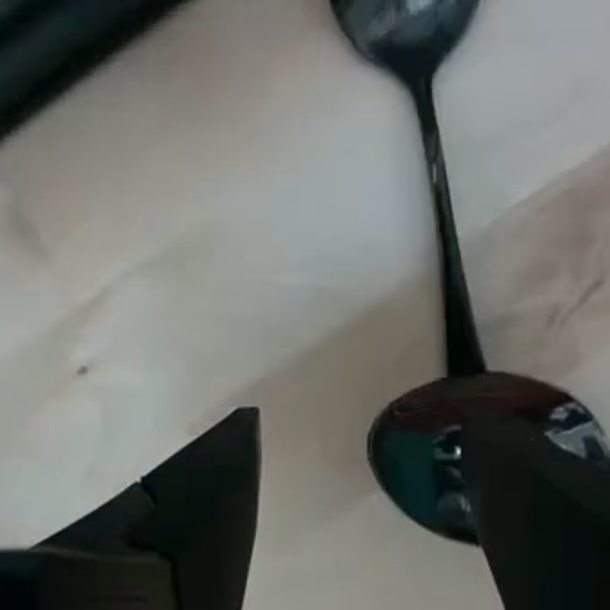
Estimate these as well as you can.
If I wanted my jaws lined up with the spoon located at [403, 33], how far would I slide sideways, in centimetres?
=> right 1.2
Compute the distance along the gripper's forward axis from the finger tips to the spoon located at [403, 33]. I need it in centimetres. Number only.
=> 5.8
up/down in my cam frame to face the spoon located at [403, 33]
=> up
